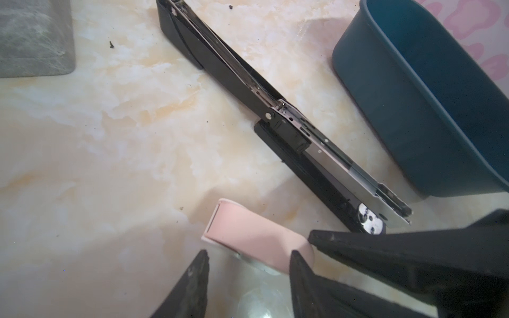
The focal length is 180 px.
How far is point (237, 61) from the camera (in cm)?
15.9
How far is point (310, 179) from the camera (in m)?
0.16
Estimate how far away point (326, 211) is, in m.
0.16
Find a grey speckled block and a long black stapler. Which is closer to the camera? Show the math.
Grey speckled block: at (48, 42), depth ~ 11.4 cm
Long black stapler: at (361, 201), depth ~ 14.6 cm
Comparison: 11.4 < 14.6
Closer: grey speckled block
